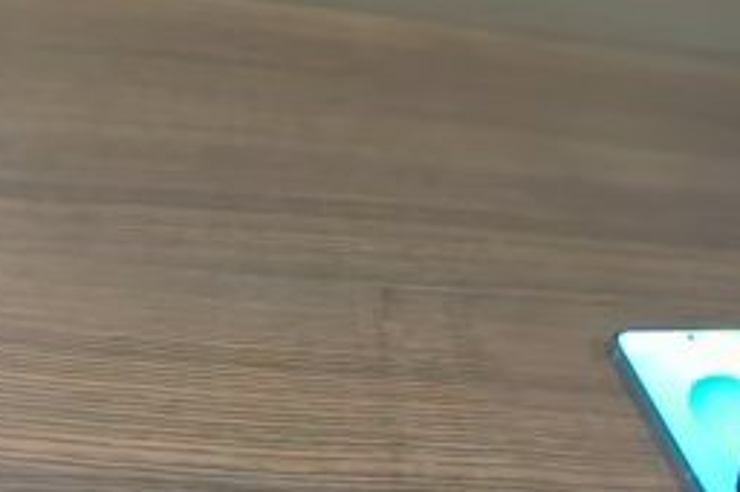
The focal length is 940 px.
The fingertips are 17.2 cm off the tabletop.
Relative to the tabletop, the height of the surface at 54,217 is 0.0 cm.
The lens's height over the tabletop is 24.8 cm.
